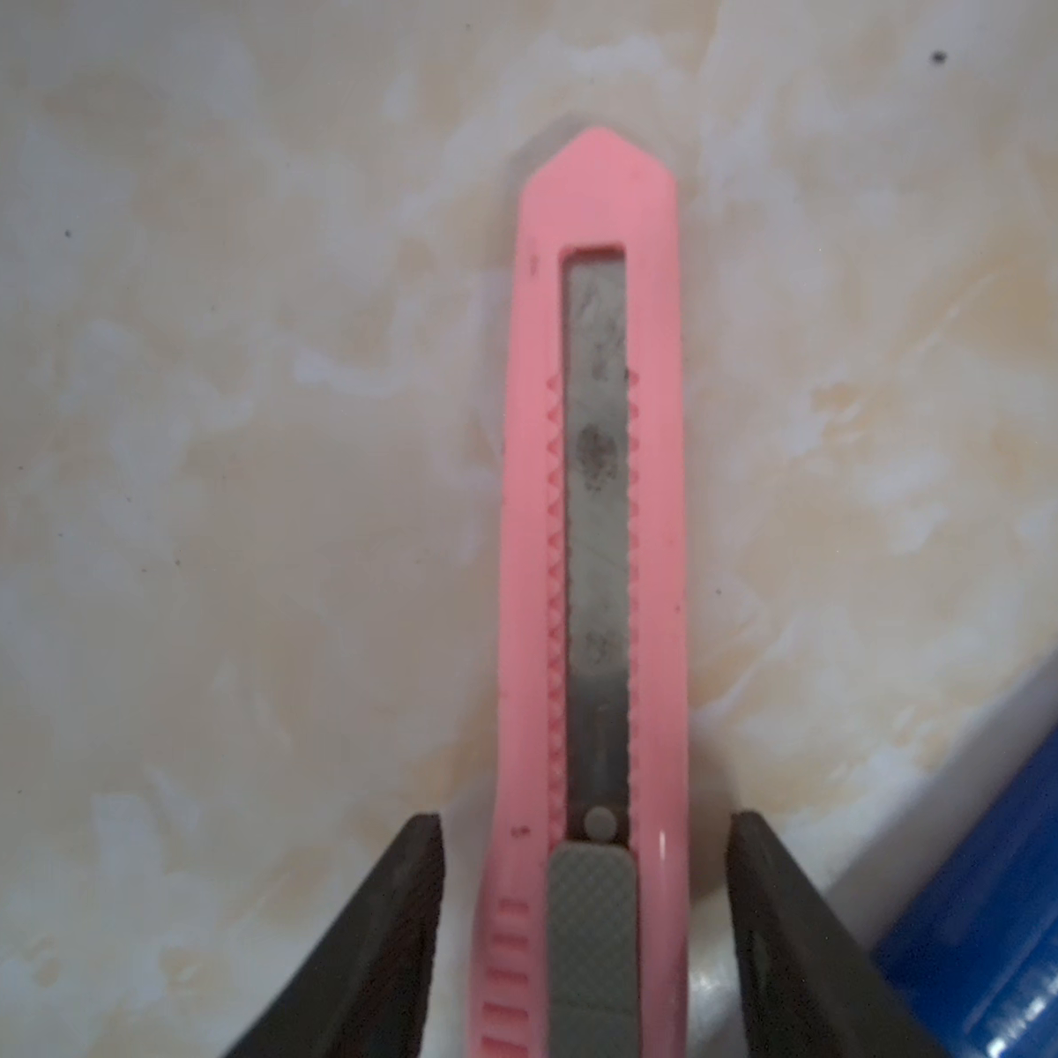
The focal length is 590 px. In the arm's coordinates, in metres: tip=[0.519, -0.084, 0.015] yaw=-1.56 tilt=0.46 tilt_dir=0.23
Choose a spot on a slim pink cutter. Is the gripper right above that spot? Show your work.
Slim pink cutter: pixel (598, 200)
Going straight down, the gripper lands at: (587, 851)
Gap right in the picture ~ 0.002 m
Gap up in the picture ~ 0.095 m
Picture right, in the arm's axes = (cos(yaw), sin(yaw)) = (cos(-1.56), sin(-1.56)) = (0.011, -1.000)
Picture up, in the arm's axes = (-sin(yaw), cos(yaw)) = (1.000, 0.011)
Move = gap right * picture right + gap up * picture up = 0.002 * (0.011, -1.000) + 0.095 * (1.000, 0.011) = (0.095, -0.001) m
Target = tip + move = (0.519, -0.084) + (0.095, -0.001) = (0.614, -0.085) m
Distance to move = sqrt(0.095**2 + (-0.001)**2) = 0.095 m
Lined up (within 0.02 m)? 0.095 >= 0.02, so no
